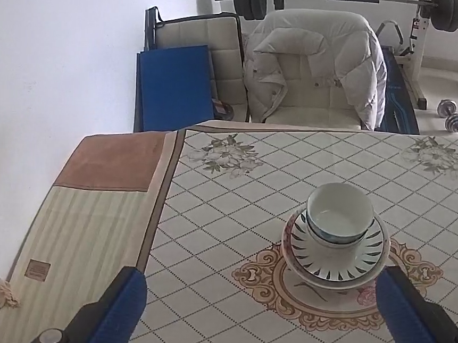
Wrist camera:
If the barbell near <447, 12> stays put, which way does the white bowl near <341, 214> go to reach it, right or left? Right
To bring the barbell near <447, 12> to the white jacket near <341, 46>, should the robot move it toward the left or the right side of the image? Left
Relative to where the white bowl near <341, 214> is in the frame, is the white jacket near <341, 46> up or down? Up
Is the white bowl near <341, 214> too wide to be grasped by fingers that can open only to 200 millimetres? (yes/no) No
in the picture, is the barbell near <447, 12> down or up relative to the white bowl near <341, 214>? Up
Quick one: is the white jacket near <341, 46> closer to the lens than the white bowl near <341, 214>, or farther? Farther
